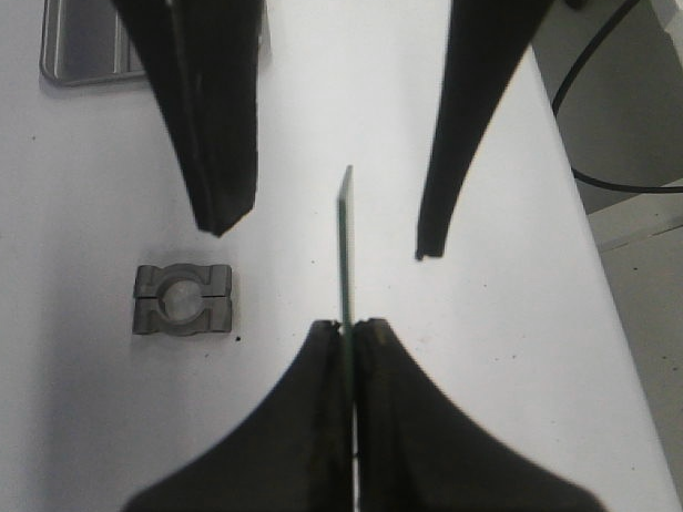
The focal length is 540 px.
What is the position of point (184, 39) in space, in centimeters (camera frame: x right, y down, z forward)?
(-3.0, -4.1, 10.3)

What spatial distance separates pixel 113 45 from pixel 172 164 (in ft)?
0.329

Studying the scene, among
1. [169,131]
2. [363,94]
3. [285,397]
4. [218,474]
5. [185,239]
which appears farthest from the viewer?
[363,94]

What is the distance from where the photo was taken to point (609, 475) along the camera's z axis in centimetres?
27.7

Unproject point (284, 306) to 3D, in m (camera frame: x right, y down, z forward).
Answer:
(-0.032, 0.029, 0.310)

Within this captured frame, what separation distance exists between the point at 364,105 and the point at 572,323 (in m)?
0.181

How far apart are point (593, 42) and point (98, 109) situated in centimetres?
32.3

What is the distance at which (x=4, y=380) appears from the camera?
303 mm

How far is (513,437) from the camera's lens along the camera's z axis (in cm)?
28.5

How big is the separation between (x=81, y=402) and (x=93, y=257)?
0.268 ft

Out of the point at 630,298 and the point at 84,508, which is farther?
the point at 630,298

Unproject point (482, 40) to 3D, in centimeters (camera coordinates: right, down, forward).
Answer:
(2.4, -3.6, 9.1)

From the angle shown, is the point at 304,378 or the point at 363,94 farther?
the point at 363,94

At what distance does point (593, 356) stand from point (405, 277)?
0.108 meters

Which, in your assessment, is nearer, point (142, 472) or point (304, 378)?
point (304, 378)

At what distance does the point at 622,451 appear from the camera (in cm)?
28.0

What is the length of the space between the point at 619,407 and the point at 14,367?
324mm

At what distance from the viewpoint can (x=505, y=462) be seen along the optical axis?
67 millimetres

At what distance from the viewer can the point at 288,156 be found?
0.339 metres

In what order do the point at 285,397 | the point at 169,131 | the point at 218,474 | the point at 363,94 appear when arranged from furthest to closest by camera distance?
the point at 363,94 > the point at 169,131 > the point at 285,397 > the point at 218,474

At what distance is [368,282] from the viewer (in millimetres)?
313

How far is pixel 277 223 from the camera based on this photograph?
0.326 meters

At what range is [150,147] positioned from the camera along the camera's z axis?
0.344 metres
